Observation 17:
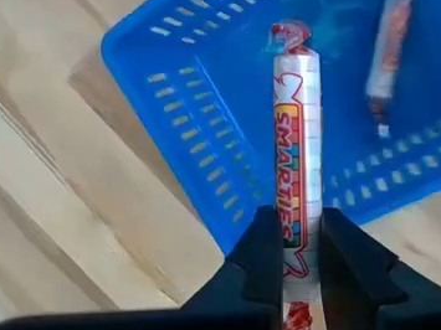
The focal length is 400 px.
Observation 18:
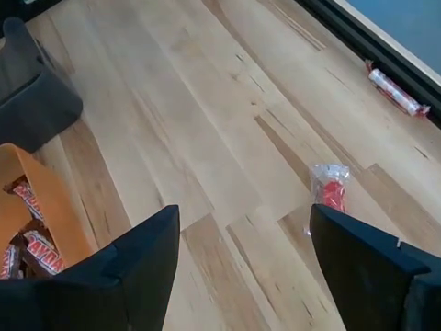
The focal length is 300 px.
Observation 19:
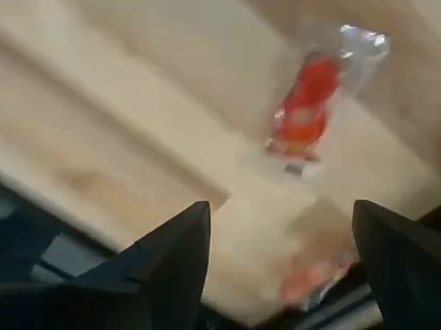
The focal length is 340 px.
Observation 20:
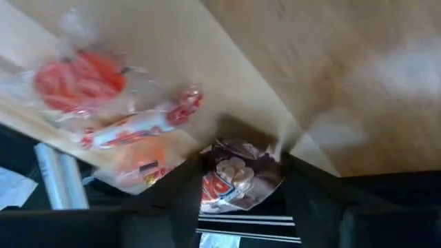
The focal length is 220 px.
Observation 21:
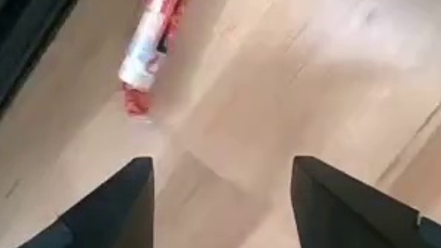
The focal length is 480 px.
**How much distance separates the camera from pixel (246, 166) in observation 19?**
Looks like 7.4in.

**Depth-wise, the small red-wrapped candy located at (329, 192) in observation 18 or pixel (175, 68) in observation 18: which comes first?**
The small red-wrapped candy located at (329, 192) in observation 18.

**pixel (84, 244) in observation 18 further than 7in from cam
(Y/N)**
Y

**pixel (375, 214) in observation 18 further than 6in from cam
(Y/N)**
Y

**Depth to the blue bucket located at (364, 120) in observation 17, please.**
I'd say 7.5in.

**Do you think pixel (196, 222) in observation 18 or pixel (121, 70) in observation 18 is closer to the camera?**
Pixel (196, 222) in observation 18 is closer to the camera.

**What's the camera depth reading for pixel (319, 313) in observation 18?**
Somewhere near 10.1in.

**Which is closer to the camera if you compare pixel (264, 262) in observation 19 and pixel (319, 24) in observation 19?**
Pixel (319, 24) in observation 19, it seems.

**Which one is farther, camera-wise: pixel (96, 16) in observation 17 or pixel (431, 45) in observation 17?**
The farther one is pixel (96, 16) in observation 17.

